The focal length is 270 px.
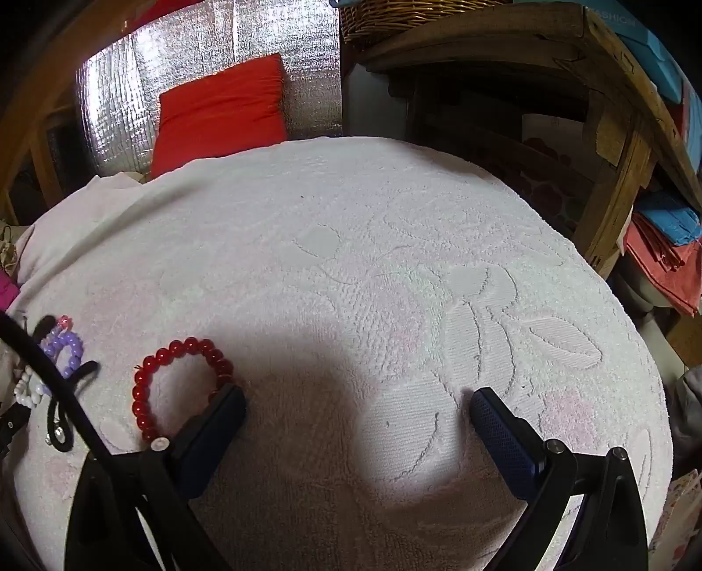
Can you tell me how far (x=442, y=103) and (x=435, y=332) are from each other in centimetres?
96.4

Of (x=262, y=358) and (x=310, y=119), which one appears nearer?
(x=262, y=358)

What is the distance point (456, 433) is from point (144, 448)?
0.157m

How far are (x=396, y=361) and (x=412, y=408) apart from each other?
0.027 meters

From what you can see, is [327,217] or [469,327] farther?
[327,217]

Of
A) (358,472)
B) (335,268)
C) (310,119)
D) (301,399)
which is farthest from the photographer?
(310,119)

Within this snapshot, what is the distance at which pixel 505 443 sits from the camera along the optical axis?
77 mm

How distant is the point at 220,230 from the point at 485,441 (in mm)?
257

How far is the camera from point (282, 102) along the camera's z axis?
0.658 metres

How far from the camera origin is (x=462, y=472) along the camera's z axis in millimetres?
95

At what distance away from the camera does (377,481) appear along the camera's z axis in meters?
0.095

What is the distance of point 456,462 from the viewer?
9.9 cm

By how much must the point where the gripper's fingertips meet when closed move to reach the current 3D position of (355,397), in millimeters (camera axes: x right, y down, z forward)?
(-1, 5, -7)

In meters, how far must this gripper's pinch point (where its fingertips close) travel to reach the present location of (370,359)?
0.014

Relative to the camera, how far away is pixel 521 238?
224mm

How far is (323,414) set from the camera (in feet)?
0.380

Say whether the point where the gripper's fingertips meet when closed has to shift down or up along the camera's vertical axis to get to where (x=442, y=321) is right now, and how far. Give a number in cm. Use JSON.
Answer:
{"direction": "up", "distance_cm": 2.9}

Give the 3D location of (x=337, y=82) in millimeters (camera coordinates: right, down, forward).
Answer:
(-57, -728, 638)

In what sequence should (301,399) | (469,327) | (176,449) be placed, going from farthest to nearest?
(469,327) > (301,399) > (176,449)

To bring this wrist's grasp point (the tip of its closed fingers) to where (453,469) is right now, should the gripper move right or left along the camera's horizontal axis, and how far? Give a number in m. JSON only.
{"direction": "right", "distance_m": 0.042}

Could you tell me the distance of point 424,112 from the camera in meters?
0.736

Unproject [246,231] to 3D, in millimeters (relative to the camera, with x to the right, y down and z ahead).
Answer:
(-97, -69, 220)

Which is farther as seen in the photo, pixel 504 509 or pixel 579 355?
pixel 579 355

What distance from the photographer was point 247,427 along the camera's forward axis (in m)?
0.109

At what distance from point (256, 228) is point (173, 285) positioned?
9.0cm

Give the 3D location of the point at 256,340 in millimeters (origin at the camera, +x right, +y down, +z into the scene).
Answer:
(-55, 18, 143)

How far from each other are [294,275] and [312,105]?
82.6cm
